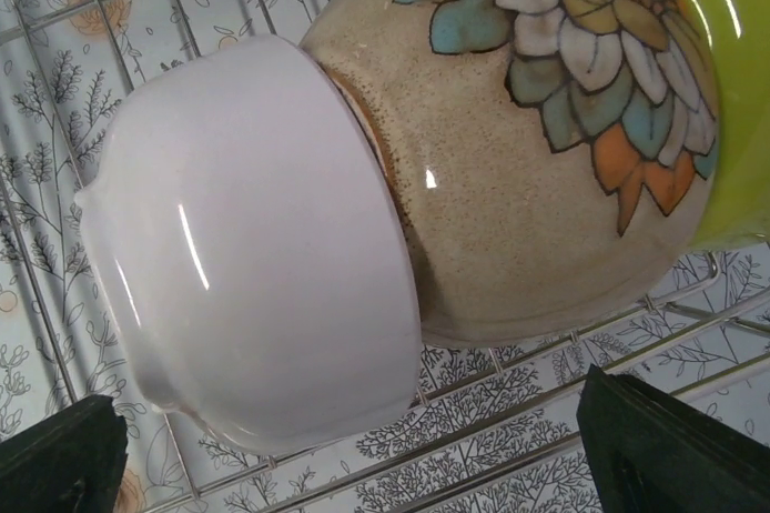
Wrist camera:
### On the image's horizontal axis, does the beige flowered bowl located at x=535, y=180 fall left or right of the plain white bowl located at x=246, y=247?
right

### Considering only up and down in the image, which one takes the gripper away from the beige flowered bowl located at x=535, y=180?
down

